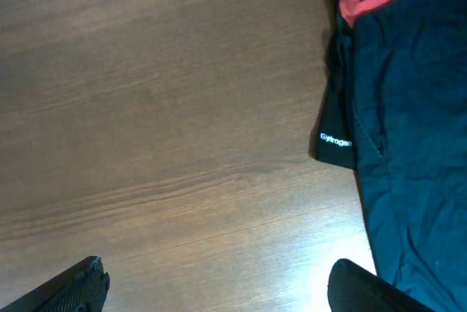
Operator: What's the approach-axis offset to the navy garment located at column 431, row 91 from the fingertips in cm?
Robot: About 33.2 centimeters.
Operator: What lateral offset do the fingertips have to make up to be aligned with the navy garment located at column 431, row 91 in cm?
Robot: Should be 28.8 centimeters to the right.
